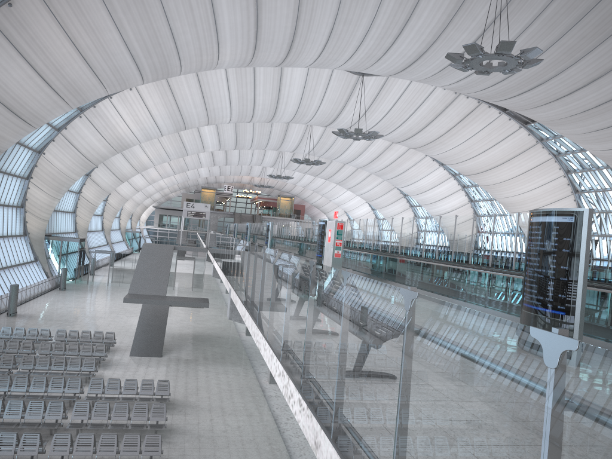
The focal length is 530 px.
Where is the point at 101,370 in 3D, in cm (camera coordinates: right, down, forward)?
(-831, 575, 2158)

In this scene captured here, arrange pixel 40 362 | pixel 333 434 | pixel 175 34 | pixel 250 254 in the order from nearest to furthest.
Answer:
1. pixel 333 434
2. pixel 250 254
3. pixel 40 362
4. pixel 175 34

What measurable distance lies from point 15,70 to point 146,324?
13322 mm

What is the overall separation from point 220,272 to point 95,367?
7.90 m

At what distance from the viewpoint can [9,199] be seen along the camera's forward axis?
38.3 metres

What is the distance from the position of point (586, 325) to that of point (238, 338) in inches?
967

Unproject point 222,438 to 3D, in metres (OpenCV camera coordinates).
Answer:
(-2.48, 6.22, 15.78)

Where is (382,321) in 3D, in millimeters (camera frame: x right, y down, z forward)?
(377, 457, 2623)

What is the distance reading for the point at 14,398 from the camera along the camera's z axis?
16.4 m

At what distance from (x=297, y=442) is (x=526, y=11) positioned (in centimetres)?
2295

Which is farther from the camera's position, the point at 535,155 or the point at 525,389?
the point at 535,155

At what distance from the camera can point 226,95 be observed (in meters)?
42.8

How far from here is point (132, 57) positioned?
2599 cm

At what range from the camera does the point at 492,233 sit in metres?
12.9

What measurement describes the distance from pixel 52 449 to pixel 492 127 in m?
42.5

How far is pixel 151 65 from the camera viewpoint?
27.4 meters

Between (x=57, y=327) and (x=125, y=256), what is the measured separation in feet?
67.3

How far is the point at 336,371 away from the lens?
330cm

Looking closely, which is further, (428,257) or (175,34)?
(175,34)

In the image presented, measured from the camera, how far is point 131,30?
79.9 feet

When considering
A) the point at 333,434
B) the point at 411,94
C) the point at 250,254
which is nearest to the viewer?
the point at 333,434

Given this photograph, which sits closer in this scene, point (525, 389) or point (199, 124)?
point (525, 389)

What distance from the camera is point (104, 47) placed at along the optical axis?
2470cm
